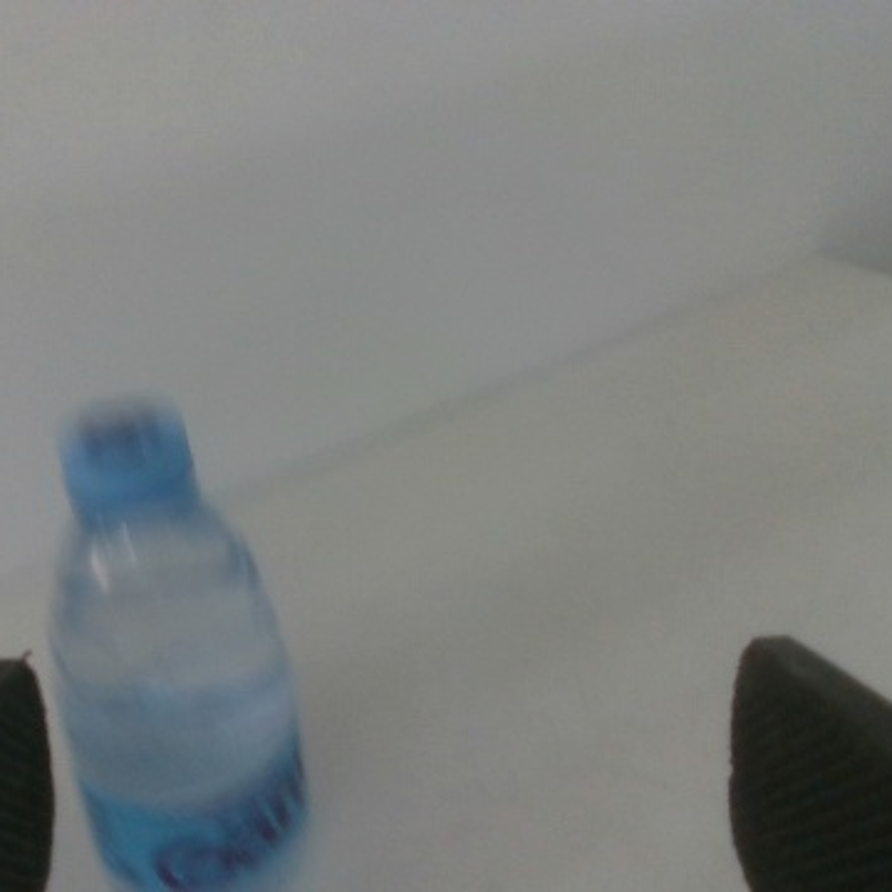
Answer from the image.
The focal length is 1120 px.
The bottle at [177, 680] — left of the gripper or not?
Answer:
yes
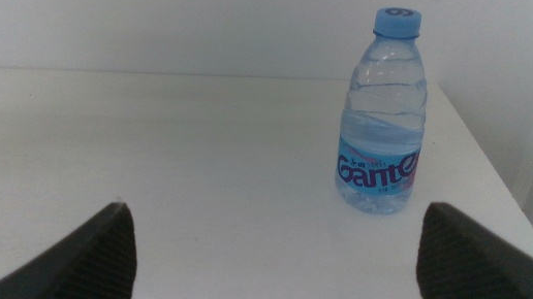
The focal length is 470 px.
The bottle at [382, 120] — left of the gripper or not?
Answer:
no
